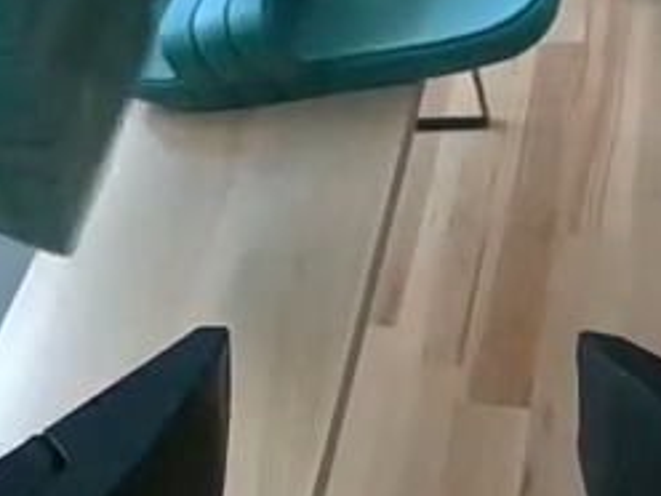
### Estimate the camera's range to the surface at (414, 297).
Approximately 56.8 cm.

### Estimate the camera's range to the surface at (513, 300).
Approximately 54.3 cm.

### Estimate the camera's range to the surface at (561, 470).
Approximately 47.6 cm.

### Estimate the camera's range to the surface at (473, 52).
Approximately 43.0 cm.

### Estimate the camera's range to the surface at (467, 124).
Approximately 63.3 cm.

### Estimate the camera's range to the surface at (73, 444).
Approximately 7.3 cm.

